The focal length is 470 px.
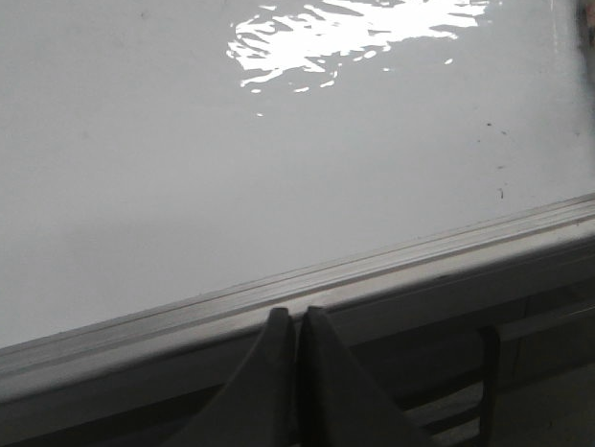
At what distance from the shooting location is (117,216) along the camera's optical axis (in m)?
0.191

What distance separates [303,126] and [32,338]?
13.6cm

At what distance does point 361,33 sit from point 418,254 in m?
0.101

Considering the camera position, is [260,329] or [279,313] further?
[260,329]

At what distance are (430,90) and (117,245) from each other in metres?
0.148

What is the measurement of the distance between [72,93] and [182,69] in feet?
0.150

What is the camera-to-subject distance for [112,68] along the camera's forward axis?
19.7 cm

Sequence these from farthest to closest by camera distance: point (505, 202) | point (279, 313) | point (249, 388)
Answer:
1. point (505, 202)
2. point (279, 313)
3. point (249, 388)

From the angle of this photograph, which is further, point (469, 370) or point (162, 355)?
point (469, 370)

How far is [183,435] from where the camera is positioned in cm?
6.5

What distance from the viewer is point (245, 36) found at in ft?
0.669

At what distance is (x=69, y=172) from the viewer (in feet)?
0.627

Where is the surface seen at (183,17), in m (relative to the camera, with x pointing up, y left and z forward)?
(0.089, 0.049, 0.202)

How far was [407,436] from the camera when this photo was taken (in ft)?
0.220

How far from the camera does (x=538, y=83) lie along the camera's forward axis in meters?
0.212

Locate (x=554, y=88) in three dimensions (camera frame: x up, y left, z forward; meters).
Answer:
(0.060, -0.115, 0.212)

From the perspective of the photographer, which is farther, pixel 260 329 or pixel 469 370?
pixel 469 370

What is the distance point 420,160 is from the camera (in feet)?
0.668

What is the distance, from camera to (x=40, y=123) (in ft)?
0.631

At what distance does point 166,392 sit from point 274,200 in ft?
0.291

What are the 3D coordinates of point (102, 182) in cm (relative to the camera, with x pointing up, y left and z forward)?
(1.7, 7.9, 19.2)

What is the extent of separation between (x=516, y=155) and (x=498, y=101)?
26 millimetres

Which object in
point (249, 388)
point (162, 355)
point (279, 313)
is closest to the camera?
point (249, 388)
